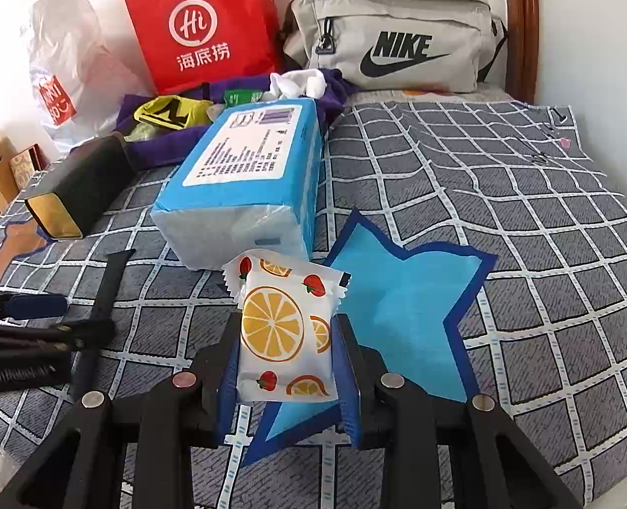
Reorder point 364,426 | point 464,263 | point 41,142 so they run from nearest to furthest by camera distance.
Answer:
point 364,426, point 464,263, point 41,142

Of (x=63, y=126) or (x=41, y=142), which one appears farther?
(x=41, y=142)

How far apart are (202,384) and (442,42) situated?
1.662 ft

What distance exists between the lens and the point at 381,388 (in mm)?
77

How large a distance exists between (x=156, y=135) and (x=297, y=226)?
304 mm

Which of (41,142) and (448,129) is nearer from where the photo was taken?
(448,129)

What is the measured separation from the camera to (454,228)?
0.182m

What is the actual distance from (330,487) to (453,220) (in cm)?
16.9

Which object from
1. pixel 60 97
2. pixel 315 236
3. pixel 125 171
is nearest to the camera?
pixel 315 236

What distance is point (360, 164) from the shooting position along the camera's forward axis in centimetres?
26.7

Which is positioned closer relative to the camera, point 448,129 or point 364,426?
point 364,426

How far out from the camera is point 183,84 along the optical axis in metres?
0.442

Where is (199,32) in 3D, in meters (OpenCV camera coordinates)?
(-0.176, -0.357, 0.372)

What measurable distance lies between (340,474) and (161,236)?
0.713 feet

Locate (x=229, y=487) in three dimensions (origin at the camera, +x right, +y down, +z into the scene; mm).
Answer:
(-34, 104, 103)

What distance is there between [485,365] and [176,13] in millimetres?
576

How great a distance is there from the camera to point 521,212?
202mm

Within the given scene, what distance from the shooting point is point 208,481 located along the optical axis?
105mm

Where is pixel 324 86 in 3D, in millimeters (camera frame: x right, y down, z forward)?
(16, -194, 318)

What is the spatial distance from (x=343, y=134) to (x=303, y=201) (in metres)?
0.179

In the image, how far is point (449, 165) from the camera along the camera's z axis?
0.244 m

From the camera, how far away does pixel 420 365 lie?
0.445ft

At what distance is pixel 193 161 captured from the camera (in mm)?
193
